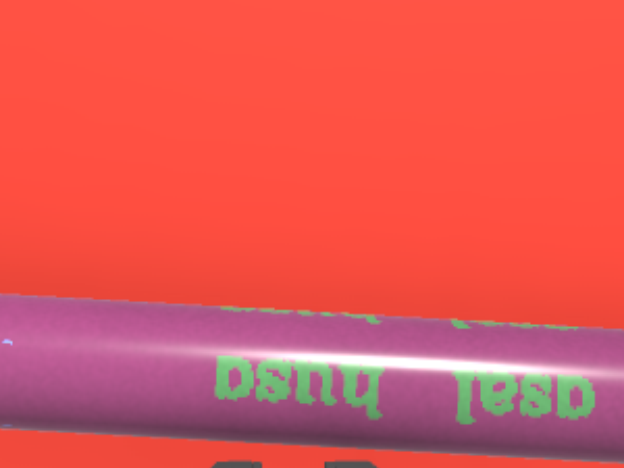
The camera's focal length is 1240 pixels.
Quick one: depth of the marker at column 325, row 379?
Answer:
13.4 centimetres.
What's the range from the camera to pixel column 543, row 192?
Answer:
14.2 centimetres.
distance from camera to pixel column 477, row 17?
Answer:
13.5 centimetres.
Guess how far pixel column 161, row 119 is from the lens.
Answer:
13.8 centimetres.
Depth to pixel column 429, row 125, please.
Answer:
13.9 centimetres.
